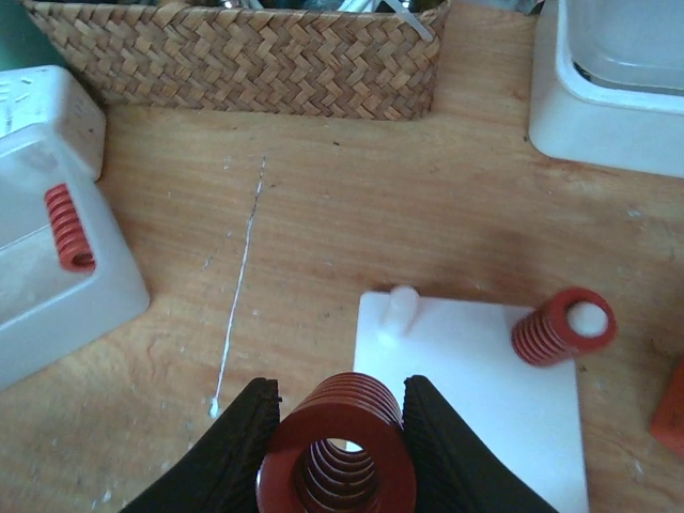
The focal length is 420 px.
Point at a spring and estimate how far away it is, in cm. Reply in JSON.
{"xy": [77, 259], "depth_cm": 25.7}
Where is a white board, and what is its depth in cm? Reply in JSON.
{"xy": [521, 406], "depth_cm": 21.8}
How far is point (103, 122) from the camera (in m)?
0.306
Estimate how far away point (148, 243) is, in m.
0.278
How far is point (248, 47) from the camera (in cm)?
25.1
